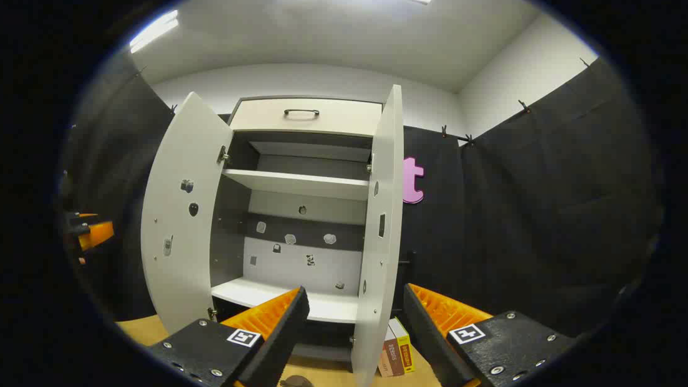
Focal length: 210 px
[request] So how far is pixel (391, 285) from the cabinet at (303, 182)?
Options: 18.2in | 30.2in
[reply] 18.2in
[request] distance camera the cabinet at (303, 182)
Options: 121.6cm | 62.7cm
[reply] 62.7cm
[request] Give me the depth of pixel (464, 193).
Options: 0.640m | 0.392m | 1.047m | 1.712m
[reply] 1.047m
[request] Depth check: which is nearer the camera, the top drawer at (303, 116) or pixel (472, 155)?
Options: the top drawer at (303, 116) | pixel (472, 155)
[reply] the top drawer at (303, 116)
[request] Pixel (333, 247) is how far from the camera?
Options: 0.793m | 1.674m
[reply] 0.793m
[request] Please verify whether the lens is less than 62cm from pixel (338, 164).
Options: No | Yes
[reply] No
